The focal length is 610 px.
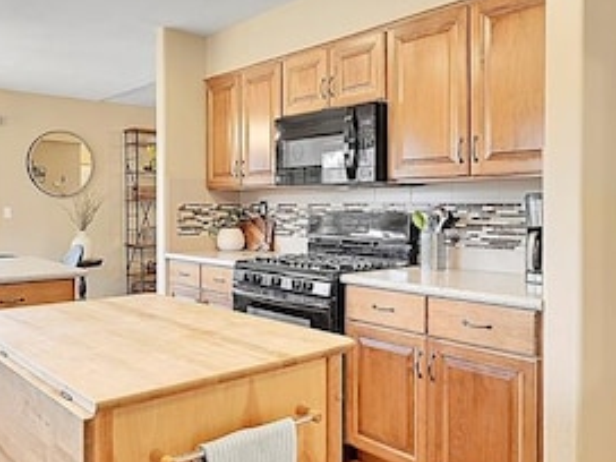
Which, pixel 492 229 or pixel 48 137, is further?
pixel 48 137

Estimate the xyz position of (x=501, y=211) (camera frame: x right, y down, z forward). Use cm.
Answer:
(95, -10, 320)

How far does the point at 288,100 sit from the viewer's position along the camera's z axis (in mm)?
3833

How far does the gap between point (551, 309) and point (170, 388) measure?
1.50 m

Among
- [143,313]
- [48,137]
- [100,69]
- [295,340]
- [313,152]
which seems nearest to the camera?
[295,340]

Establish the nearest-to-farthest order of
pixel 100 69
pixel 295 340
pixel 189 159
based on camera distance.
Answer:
pixel 295 340, pixel 189 159, pixel 100 69

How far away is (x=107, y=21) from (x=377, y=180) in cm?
223

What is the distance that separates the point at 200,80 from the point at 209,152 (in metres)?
0.54

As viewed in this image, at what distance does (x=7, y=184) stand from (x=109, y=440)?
20.2 feet

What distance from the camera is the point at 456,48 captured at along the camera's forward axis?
2941 millimetres

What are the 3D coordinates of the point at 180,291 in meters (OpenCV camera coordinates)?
(-0.89, 0.41, 4.11)

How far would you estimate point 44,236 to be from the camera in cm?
679

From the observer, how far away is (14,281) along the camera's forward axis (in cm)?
278

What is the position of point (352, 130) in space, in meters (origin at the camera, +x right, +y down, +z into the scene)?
(0.22, -0.56, 3.37)

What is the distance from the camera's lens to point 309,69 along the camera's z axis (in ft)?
12.1

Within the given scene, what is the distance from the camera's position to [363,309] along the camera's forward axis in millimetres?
2887

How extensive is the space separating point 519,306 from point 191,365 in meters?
1.42

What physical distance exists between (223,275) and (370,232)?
0.93 meters

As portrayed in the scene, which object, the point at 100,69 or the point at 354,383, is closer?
the point at 354,383

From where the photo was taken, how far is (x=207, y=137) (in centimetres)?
446

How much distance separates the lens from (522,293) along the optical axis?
2.45m

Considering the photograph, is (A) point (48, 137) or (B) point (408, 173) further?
(A) point (48, 137)

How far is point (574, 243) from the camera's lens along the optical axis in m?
2.14
